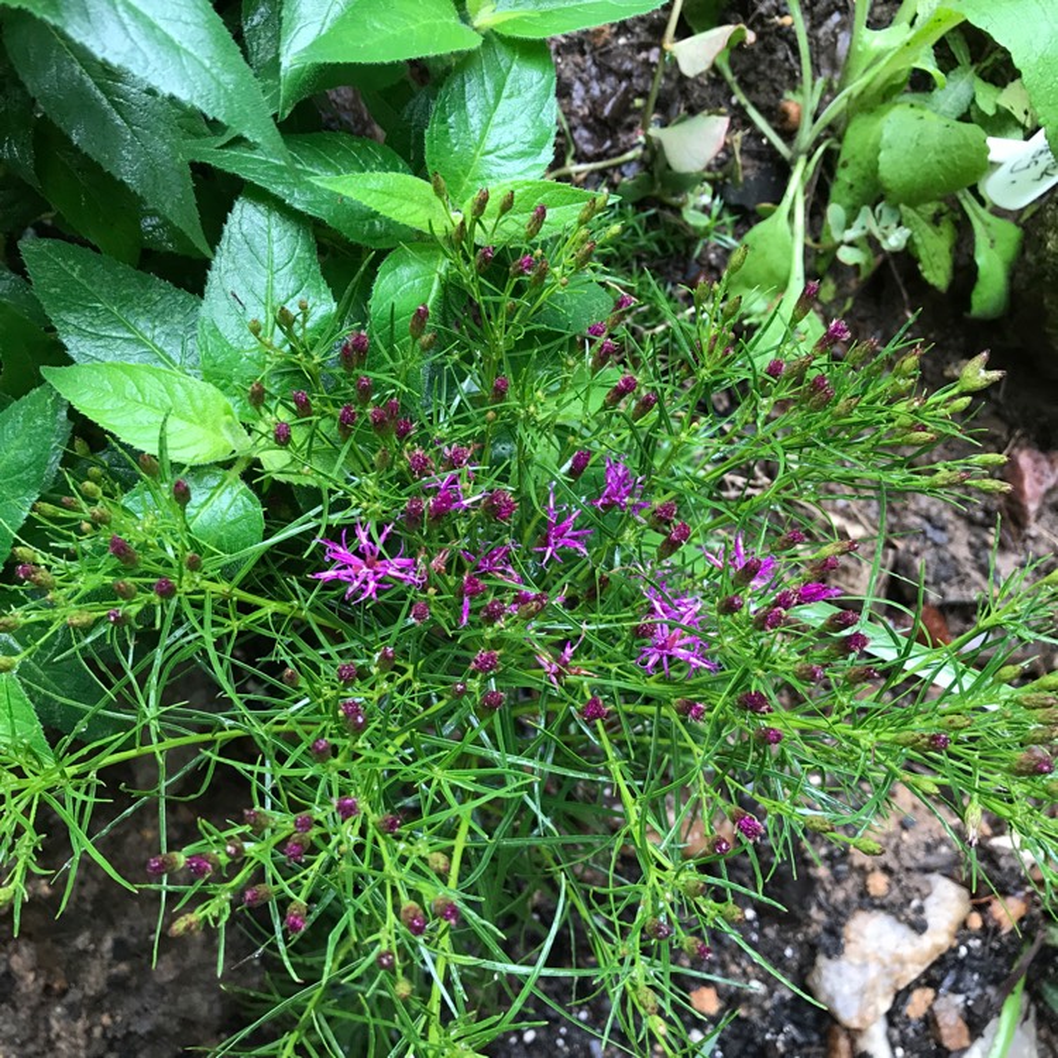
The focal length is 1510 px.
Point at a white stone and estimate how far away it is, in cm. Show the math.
Location: (886, 955)
Opposite edges: (827, 1005), (965, 890)
Apparent span = sqrt((965 - 827)**2 + (1005 - 890)**2) = 180 px
True span ~ 6.7 cm
Depth = focal length * true span / apparent span = 1510 * 6.7 / 180 = 56.2 cm
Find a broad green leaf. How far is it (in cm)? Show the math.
Location: (313, 167)
Opposite edges: (198, 150), (412, 232)
Apparent span = sqrt((412 - 198)**2 + (232 - 150)**2) = 229 px
True span ~ 6.7 cm
Depth = focal length * true span / apparent span = 1510 * 6.7 / 229 = 44.2 cm
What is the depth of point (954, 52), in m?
0.605
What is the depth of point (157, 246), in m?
0.467
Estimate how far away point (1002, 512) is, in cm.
62.9
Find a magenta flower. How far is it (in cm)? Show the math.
Location: (367, 564)
Opposite edges: (327, 557), (421, 576)
Apparent span = sqrt((421 - 327)**2 + (576 - 557)**2) = 96 px
True span ~ 2.6 cm
Depth = focal length * true span / apparent span = 1510 * 2.6 / 96 = 40.9 cm
